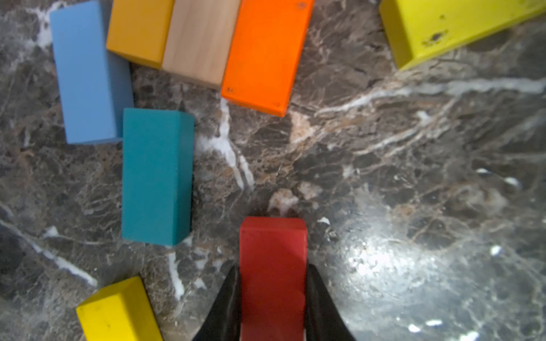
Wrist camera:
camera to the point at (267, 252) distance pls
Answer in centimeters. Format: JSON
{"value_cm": 8.2}
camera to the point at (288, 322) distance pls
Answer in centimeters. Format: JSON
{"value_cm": 8.3}
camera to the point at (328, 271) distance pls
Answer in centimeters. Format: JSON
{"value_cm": 9.6}
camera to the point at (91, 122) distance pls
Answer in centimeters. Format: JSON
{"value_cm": 9.3}
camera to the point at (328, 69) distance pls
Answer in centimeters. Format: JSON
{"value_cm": 9.0}
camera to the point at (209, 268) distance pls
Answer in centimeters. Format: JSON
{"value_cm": 10.5}
